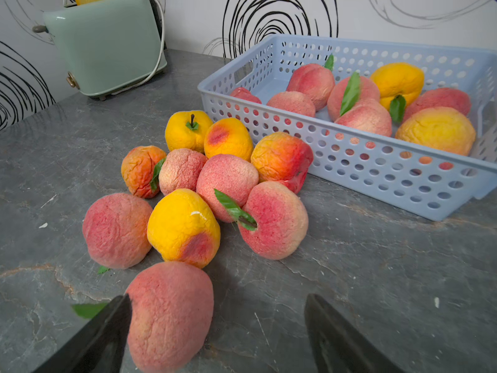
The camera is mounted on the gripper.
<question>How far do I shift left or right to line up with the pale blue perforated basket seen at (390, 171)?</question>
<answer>right by 17.8 cm</answer>
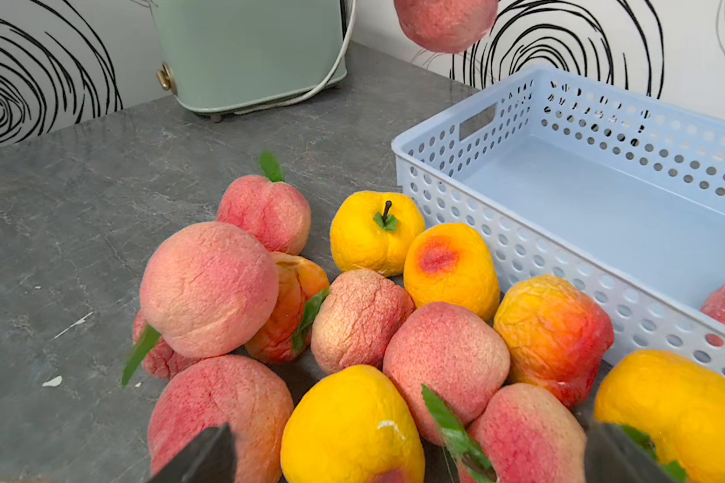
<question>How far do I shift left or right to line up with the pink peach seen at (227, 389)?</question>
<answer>left by 8.8 cm</answer>
